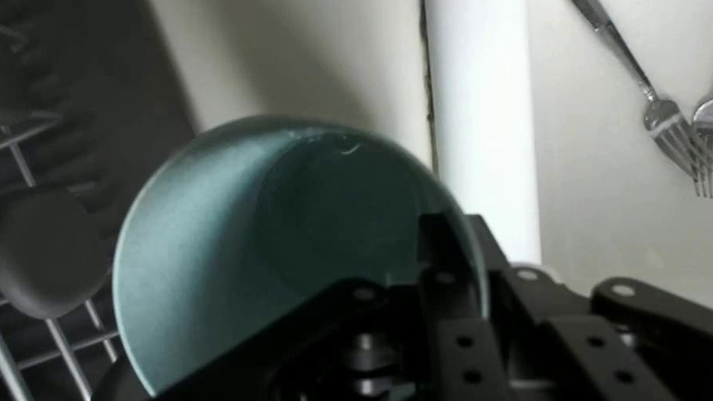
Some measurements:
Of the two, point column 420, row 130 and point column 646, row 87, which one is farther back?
point column 646, row 87
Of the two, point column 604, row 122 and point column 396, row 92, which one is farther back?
point column 604, row 122
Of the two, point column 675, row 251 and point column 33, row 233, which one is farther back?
point column 675, row 251
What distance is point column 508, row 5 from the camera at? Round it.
approximately 25 cm
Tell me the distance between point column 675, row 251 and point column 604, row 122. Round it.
approximately 12 cm
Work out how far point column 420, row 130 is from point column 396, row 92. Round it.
approximately 2 cm
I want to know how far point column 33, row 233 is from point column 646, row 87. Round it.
approximately 42 cm
